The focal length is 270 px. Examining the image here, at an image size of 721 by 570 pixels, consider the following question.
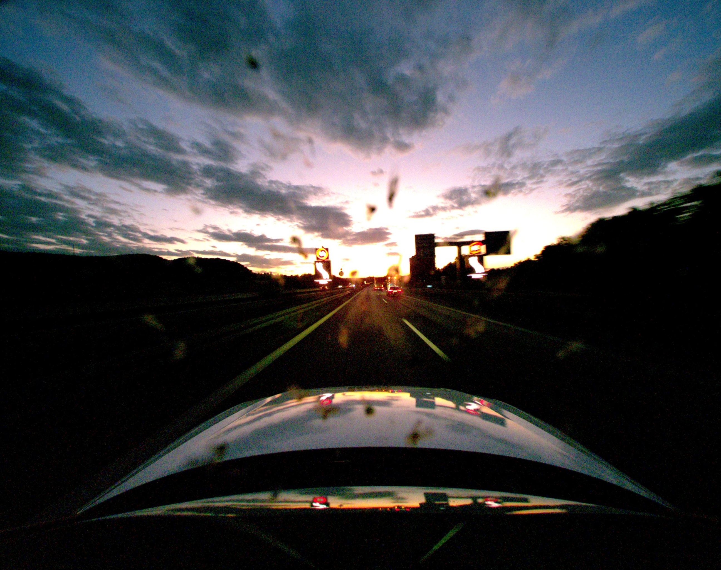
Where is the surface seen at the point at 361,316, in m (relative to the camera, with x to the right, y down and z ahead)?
(-0.19, 1.65, 13.61)

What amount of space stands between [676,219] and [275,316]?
143 feet

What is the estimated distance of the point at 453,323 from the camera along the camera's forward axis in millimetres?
10441

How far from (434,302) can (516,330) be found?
1384 cm

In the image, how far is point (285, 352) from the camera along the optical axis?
20.7 ft

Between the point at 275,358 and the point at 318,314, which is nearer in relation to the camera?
the point at 275,358

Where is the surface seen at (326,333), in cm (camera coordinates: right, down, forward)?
(-126, 161, 880)

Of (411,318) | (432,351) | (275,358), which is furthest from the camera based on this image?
(411,318)

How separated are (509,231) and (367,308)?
30.7 m

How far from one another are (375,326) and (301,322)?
2.97m

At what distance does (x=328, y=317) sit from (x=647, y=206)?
4698cm

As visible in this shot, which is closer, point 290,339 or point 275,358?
point 275,358

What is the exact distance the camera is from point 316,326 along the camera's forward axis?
10.4 m

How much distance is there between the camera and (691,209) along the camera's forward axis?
25.4 metres

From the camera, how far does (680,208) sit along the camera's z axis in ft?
97.6

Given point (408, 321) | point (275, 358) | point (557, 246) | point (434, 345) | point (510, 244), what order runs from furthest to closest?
point (557, 246) → point (510, 244) → point (408, 321) → point (434, 345) → point (275, 358)

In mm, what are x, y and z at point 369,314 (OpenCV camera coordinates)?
(195, 1638, 14304)

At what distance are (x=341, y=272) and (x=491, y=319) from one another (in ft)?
95.8

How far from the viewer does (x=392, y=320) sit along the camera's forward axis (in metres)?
11.8

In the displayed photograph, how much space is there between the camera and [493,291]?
812 inches

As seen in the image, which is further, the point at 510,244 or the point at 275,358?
the point at 510,244

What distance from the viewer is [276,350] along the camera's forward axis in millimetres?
6528

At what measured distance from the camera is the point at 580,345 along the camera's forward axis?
21.4 ft
